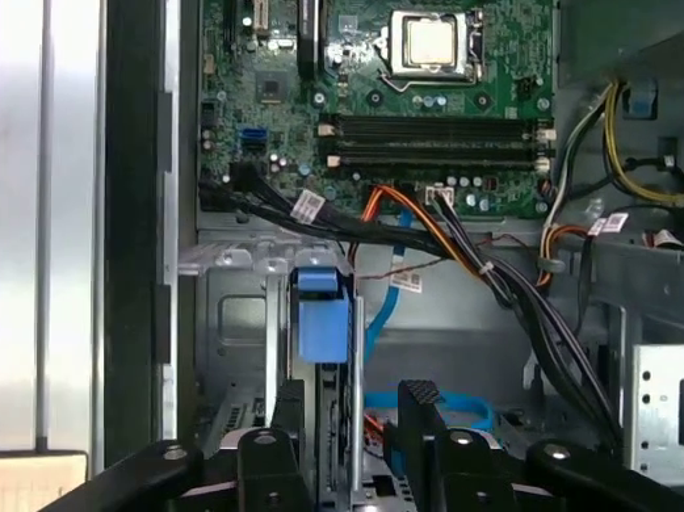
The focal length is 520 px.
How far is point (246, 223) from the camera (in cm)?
36.5
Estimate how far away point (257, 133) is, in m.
0.349
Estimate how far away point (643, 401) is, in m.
0.219
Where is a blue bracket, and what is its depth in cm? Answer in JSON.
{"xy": [322, 298], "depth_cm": 22.2}
